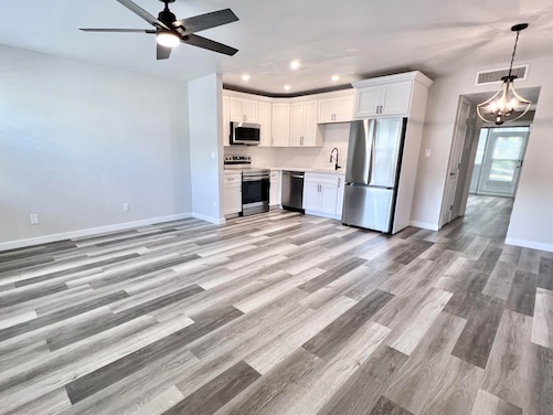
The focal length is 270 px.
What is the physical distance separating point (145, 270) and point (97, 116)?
2.66 meters

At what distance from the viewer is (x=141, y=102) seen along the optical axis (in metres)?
4.48

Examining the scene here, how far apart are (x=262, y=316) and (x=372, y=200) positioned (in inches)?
129

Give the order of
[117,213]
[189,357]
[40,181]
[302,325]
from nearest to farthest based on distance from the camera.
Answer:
[189,357], [302,325], [40,181], [117,213]

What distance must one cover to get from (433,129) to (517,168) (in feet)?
19.5

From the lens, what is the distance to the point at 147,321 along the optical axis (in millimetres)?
2096

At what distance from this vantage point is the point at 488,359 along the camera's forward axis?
77.5 inches

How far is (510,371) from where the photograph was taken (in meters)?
1.87

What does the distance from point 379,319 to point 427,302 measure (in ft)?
2.03

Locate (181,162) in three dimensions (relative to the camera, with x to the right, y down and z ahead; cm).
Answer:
(-185, -85, 515)

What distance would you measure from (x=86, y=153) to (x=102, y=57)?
1365mm

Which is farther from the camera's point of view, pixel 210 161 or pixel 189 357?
pixel 210 161

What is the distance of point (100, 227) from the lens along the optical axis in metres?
4.22

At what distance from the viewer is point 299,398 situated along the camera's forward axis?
1.53 metres

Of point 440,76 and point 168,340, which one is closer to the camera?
point 168,340

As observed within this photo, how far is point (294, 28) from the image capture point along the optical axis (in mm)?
2909

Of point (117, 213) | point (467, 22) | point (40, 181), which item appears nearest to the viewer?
point (467, 22)

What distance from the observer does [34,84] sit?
341 cm

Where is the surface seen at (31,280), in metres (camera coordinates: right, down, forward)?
(-2.57, 0.77, 2.62)

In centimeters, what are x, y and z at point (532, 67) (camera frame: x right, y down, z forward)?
(338, -185, 409)

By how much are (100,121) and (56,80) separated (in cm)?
71

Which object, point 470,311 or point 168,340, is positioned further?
point 470,311

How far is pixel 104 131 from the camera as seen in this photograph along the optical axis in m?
4.10
